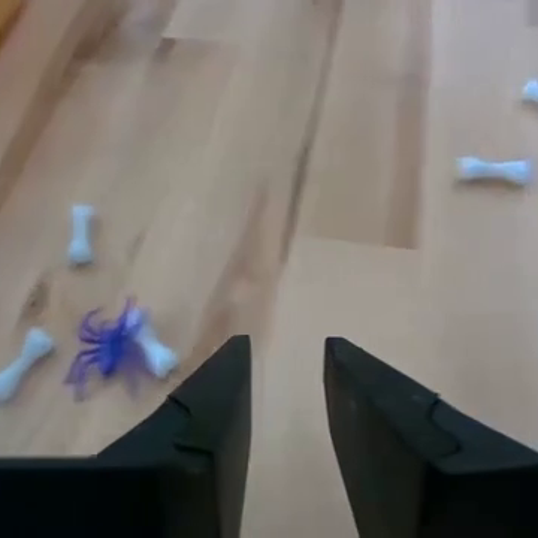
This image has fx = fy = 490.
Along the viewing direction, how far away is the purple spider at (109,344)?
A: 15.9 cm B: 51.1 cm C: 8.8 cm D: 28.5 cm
A: 15.9 cm
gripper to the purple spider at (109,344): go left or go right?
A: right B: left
B: left
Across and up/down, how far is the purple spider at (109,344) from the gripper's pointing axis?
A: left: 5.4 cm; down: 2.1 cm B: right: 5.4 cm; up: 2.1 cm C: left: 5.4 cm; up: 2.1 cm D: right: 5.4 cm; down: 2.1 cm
A: left: 5.4 cm; down: 2.1 cm
